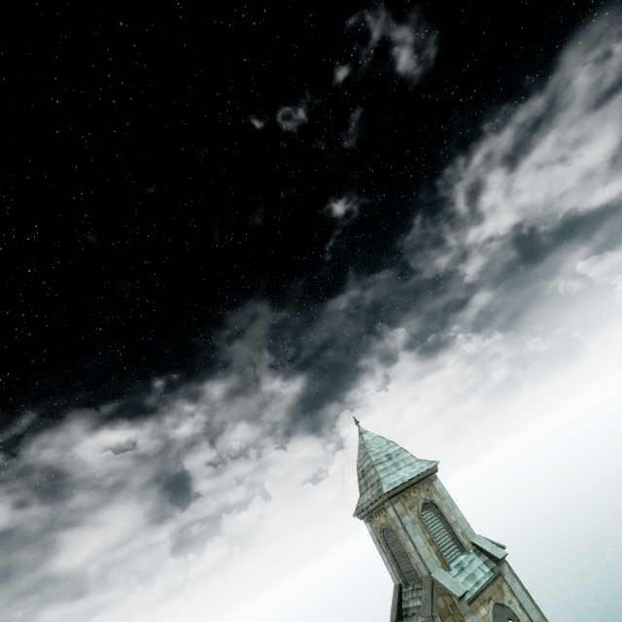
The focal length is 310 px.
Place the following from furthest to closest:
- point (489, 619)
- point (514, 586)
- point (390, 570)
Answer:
point (390, 570) > point (514, 586) > point (489, 619)

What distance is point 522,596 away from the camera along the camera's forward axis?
19.0 meters

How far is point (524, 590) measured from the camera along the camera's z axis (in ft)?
65.5

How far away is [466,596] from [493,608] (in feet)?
6.12

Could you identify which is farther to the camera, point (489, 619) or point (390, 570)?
point (390, 570)

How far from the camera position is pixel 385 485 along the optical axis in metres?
22.2

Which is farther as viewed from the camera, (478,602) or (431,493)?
(431,493)

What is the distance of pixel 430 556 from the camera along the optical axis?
19.9 metres

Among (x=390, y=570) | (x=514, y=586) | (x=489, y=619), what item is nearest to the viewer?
(x=489, y=619)

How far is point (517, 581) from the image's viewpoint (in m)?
19.5

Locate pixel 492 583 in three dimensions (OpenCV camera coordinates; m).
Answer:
(11.08, 16.67, 19.02)

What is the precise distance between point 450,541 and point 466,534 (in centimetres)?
150

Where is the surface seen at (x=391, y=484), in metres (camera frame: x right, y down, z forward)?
(5.74, 12.42, 22.27)

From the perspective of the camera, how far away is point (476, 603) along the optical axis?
715 inches

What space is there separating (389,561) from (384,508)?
4.05 metres

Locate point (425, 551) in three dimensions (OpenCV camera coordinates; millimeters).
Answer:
(7361, 15505, 20047)

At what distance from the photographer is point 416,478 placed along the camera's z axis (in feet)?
75.9

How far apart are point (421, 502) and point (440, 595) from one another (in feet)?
16.0

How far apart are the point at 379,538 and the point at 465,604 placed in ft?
21.8

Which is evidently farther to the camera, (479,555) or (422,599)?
(479,555)

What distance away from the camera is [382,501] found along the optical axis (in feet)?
72.3

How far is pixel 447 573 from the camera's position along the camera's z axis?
19.0 metres

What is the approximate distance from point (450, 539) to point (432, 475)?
404 centimetres
